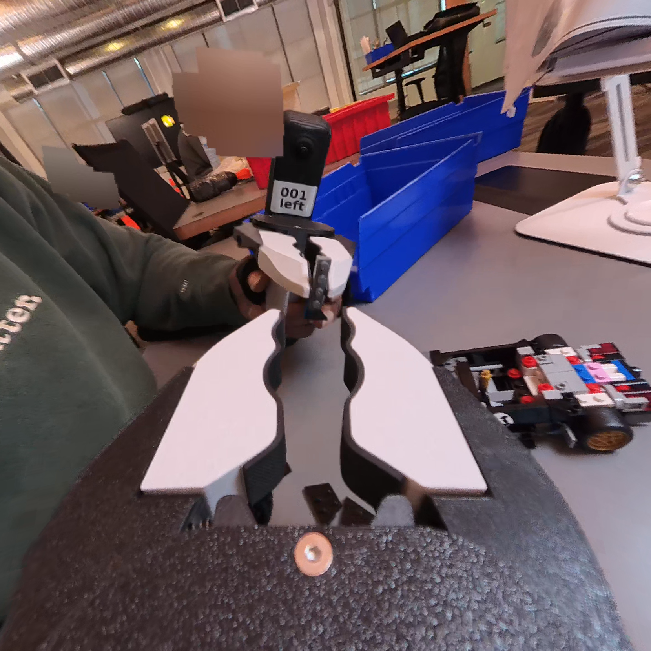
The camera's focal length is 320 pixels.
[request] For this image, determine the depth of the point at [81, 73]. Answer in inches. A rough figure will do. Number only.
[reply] 192
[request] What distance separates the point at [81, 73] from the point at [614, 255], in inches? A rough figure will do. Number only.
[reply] 286
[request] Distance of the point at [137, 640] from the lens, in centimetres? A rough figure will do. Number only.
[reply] 4
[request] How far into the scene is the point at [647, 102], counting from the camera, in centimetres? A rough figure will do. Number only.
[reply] 298
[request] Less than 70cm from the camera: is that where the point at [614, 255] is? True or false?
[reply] true
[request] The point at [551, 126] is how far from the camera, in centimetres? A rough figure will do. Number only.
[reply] 208
